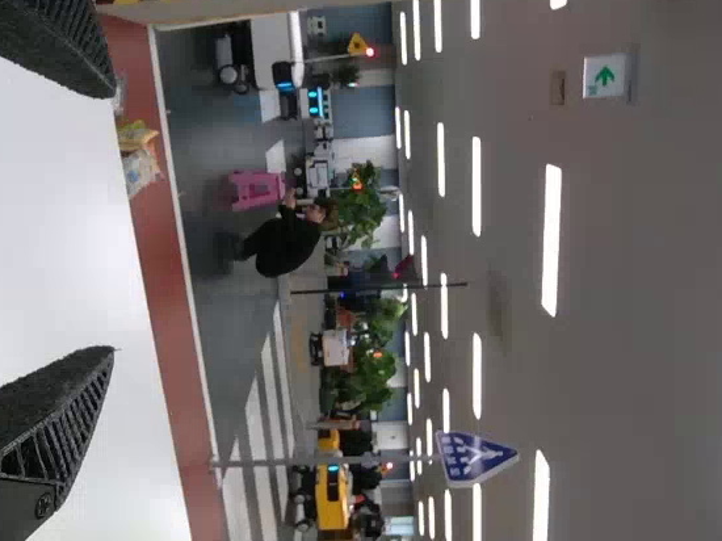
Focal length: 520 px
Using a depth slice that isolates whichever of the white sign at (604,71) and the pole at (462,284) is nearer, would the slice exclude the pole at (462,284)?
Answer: yes
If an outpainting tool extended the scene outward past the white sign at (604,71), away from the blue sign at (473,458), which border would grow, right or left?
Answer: right
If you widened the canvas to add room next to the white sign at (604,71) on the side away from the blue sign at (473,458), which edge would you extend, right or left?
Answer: right
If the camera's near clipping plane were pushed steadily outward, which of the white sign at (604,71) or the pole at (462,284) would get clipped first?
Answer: the white sign
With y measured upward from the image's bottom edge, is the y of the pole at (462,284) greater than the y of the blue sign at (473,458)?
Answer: yes
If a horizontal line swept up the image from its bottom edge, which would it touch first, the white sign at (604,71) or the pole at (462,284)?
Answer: the pole
